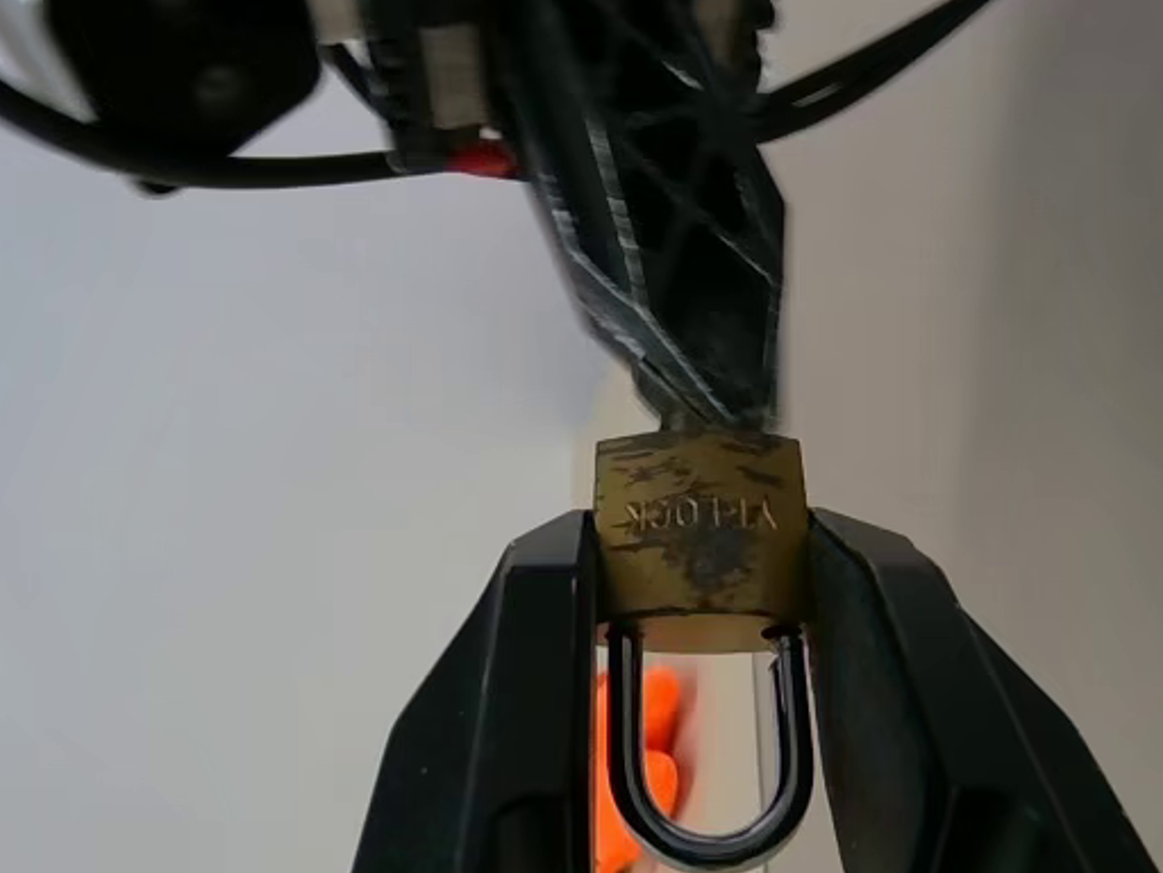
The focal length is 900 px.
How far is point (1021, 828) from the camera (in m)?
0.06
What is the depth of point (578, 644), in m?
0.07
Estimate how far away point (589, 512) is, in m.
0.10
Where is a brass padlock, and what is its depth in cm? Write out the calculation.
Location: (698, 510)
Edge pixels: (600, 541), (805, 541)
Span in pixels = 805 - 600 = 205 px
True span ≈ 2.2 cm
Distance from the camera = focal length · true span / span in pixels = 900 · 2.2 / 205 = 9.7 cm
